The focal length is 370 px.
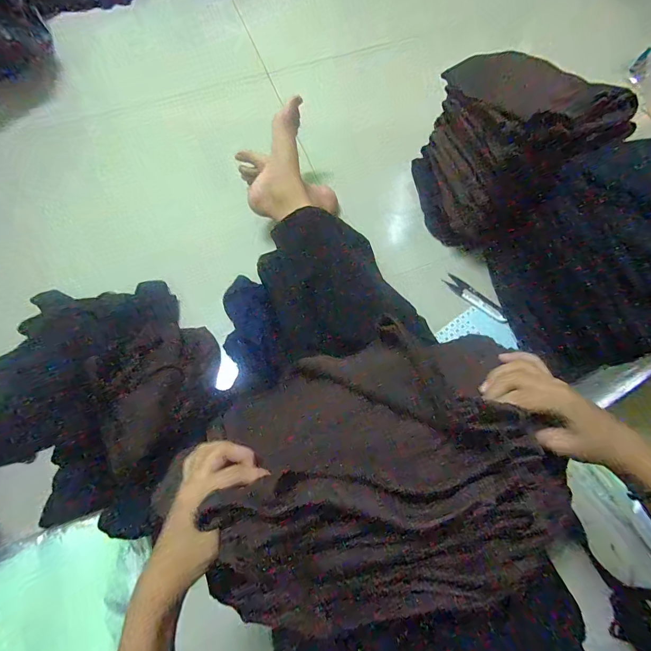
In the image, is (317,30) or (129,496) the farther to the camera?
(317,30)

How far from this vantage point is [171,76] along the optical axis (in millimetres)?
979

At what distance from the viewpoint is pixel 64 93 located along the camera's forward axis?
0.910 m

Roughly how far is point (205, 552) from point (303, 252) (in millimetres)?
420

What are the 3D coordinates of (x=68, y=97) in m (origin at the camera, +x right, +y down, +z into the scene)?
(-0.615, -0.548, 0.912)

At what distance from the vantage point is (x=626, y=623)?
1.437 feet

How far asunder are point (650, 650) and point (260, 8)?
1.529m

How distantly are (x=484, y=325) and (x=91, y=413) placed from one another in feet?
1.972

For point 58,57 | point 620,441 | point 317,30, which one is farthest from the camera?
point 317,30

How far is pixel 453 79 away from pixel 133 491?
0.739 m

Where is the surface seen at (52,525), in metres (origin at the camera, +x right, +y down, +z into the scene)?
(-0.352, 0.258, 0.509)

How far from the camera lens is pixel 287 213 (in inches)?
23.59

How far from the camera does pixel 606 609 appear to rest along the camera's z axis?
449 millimetres

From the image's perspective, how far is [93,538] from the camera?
492 millimetres

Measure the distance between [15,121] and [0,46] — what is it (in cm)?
14.5

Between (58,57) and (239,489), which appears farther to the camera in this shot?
(58,57)

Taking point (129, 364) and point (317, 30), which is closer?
point (129, 364)

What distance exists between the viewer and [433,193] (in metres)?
0.672

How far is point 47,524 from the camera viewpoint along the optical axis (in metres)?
0.509

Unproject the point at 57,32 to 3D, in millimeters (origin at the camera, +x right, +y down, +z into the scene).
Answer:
(-650, -712, 920)

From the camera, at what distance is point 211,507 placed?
0.888ft

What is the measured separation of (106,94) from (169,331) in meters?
0.741

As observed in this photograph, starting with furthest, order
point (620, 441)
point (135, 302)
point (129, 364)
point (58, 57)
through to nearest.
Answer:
point (58, 57) → point (135, 302) → point (129, 364) → point (620, 441)
